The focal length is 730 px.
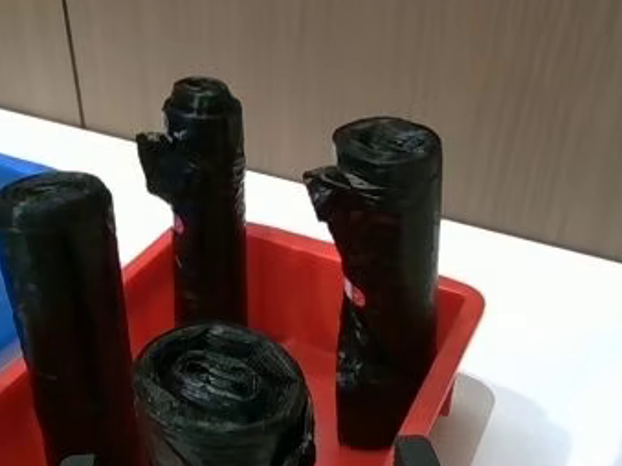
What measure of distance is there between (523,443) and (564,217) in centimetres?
20.2

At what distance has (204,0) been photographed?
56.7cm

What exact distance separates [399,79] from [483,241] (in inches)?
5.25

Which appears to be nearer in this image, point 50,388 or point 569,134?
point 50,388

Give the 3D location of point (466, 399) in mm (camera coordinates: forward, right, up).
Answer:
(409, 85, -92)

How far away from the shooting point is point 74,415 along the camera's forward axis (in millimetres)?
290

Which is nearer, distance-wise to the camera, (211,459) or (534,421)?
(211,459)

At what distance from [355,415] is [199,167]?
0.467 ft

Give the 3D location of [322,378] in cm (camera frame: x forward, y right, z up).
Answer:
(41.0, 0.6, -8.2)

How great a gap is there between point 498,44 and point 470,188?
4.25 inches

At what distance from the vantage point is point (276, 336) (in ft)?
1.439

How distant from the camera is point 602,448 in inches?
15.02

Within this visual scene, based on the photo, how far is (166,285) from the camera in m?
0.402

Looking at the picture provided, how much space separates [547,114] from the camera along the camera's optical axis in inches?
19.68

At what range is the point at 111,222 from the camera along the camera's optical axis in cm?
26.5

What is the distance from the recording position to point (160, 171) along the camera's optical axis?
0.353 metres

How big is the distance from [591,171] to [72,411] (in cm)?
37.6

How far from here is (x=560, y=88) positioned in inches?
19.20

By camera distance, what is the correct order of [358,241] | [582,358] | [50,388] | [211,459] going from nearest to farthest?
[211,459] < [50,388] < [358,241] < [582,358]

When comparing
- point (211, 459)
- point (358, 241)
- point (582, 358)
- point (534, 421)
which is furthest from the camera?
point (582, 358)

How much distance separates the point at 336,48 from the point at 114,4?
20.6 cm

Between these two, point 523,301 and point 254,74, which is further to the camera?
point 254,74

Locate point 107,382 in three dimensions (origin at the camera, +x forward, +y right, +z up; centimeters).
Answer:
(28.9, -8.4, -6.1)
